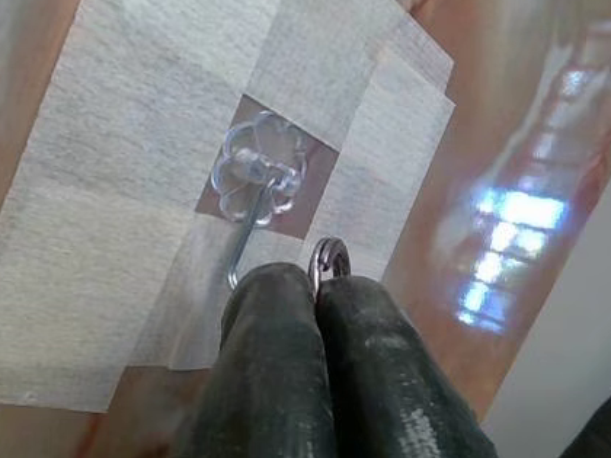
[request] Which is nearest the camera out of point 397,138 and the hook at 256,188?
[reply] The hook at 256,188
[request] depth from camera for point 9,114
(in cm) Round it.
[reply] 9 centimetres
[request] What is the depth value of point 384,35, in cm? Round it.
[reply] 14 centimetres
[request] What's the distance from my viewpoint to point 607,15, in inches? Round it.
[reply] 8 inches
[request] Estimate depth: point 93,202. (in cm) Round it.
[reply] 10 centimetres
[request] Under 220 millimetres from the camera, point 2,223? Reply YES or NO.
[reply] YES
